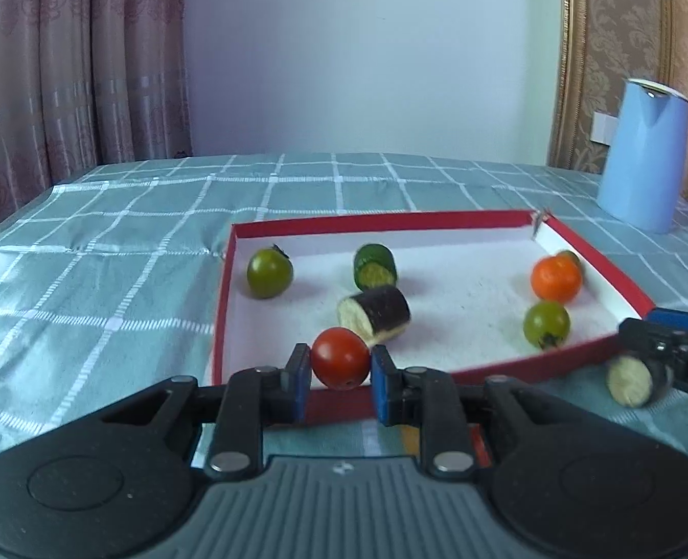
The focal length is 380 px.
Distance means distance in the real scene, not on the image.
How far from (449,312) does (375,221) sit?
0.11 metres

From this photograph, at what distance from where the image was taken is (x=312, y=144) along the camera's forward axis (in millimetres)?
1199

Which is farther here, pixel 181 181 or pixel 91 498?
pixel 181 181

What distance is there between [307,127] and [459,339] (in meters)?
1.08

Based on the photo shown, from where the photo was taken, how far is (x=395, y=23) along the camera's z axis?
947 millimetres

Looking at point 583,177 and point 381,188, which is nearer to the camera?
point 381,188

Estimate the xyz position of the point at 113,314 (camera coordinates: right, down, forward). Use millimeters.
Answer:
(-177, 29, 253)

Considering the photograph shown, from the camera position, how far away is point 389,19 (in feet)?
3.10

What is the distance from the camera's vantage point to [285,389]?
103mm

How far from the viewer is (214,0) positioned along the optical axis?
97.5 centimetres

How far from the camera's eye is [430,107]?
3.489ft

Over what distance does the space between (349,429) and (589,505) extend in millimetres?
154

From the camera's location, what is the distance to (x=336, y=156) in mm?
647

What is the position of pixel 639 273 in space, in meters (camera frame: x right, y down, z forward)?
(0.335, -0.002, 0.336)

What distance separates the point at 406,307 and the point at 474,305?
0.08m

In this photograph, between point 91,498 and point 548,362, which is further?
point 548,362

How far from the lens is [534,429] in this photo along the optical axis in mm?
67
